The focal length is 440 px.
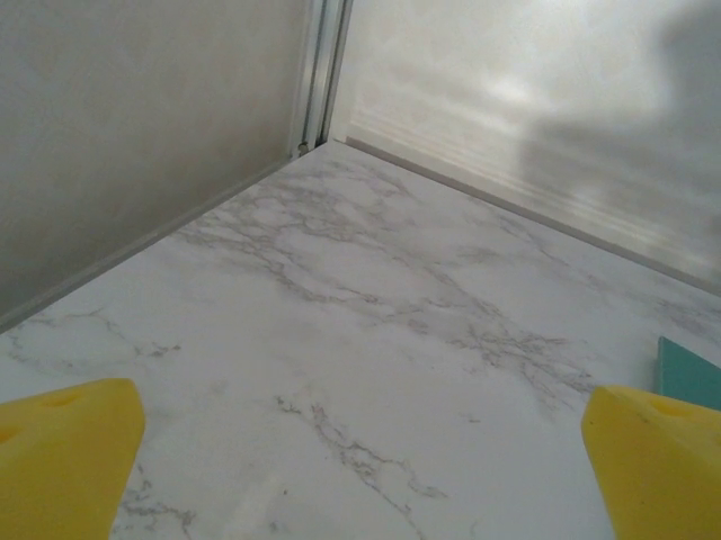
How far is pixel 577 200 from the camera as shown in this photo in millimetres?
463

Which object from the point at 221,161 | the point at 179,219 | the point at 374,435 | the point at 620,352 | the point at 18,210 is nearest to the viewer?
the point at 374,435

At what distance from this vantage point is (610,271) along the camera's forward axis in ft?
1.359

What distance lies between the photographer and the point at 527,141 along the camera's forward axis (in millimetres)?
456

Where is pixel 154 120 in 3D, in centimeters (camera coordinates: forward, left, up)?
(32.5, 15.2, 10.9)

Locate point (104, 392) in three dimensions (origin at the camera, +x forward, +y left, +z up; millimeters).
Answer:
(83, 48, -24)

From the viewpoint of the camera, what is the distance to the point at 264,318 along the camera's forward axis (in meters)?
0.276

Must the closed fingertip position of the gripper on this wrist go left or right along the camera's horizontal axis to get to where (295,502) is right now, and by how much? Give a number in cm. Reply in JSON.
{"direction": "left", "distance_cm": 2.9}

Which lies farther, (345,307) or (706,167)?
(706,167)

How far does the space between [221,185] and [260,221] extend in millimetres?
105

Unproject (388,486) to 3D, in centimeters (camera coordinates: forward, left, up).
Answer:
(21.0, -1.4, -10.5)

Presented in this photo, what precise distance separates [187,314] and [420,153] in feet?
1.134

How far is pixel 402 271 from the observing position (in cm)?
34.6

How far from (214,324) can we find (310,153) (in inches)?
10.33

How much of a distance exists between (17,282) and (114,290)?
7.0cm

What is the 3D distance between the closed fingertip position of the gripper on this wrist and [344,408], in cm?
15.1

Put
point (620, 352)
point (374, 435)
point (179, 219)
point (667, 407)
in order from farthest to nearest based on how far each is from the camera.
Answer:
1. point (179, 219)
2. point (620, 352)
3. point (374, 435)
4. point (667, 407)

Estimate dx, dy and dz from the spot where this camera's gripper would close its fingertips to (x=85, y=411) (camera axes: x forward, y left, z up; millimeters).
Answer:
(-18, 49, 4)

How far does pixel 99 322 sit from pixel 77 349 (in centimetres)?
2.1

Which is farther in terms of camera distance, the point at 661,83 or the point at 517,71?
the point at 517,71

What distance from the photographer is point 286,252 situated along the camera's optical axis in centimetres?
33.3

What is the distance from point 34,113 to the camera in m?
0.243

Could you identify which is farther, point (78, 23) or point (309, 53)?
point (309, 53)

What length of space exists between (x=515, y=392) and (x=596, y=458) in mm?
194

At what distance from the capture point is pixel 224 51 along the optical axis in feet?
1.185

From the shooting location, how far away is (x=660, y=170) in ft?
1.361

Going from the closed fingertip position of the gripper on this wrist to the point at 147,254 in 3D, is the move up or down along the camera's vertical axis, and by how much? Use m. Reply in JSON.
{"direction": "up", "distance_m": 0.039}
